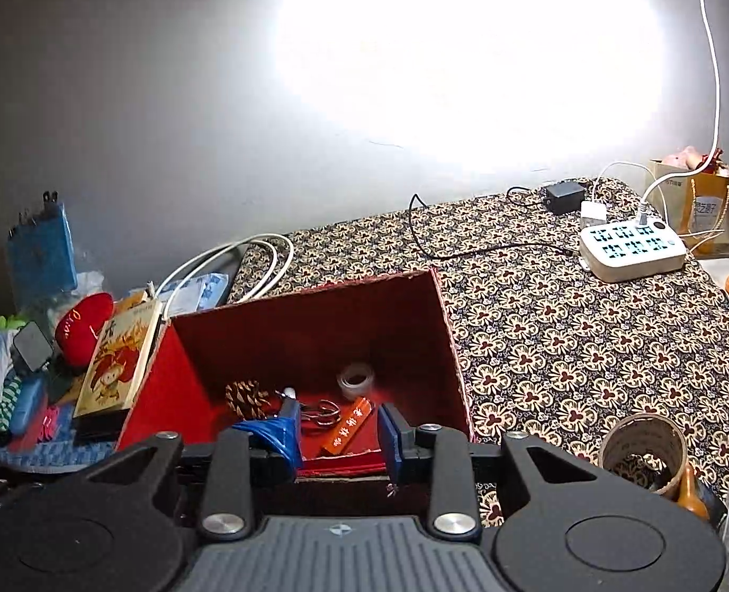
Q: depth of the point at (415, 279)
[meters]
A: Depth: 0.36 m.
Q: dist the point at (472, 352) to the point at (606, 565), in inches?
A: 16 in or so.
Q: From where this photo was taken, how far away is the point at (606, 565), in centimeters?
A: 4 cm.
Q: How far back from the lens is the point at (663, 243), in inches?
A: About 17 in from the camera.
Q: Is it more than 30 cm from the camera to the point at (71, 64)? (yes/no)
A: Yes.
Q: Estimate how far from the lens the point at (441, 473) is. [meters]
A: About 0.07 m from the camera.
